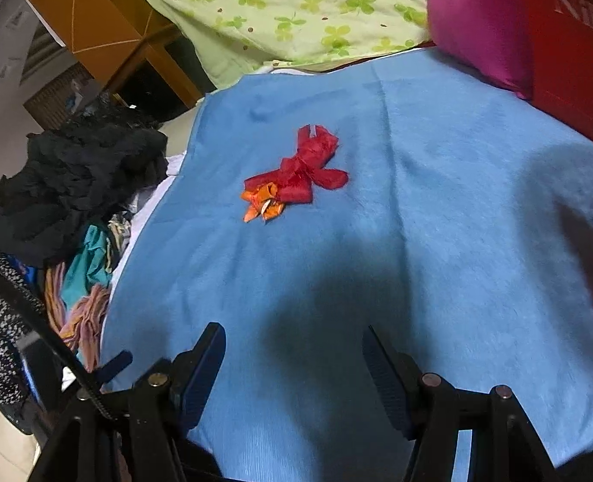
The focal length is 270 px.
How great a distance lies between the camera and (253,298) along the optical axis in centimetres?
25.7

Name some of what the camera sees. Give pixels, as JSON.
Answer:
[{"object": "wooden cabinet", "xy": [84, 8]}]

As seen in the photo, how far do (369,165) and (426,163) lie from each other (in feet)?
0.219

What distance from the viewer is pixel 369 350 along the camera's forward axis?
10.4cm

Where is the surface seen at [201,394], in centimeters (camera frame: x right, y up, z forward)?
(-3.3, -5.4, 7.7)

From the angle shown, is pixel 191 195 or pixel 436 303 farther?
pixel 191 195

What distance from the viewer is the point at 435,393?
0.065m

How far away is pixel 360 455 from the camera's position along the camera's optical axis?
0.430 feet

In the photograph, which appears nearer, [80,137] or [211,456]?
[211,456]

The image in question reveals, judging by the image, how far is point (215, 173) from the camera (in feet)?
1.626

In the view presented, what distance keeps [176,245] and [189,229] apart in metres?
0.034

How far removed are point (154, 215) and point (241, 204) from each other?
0.942ft

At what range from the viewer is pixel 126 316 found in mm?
370

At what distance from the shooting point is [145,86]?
2.786 feet

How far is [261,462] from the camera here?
0.155 metres

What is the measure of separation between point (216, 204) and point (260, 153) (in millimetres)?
121

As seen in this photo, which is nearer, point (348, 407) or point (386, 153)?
point (348, 407)

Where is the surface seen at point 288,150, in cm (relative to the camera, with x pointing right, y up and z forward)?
(-1.1, 14.2, 40.2)
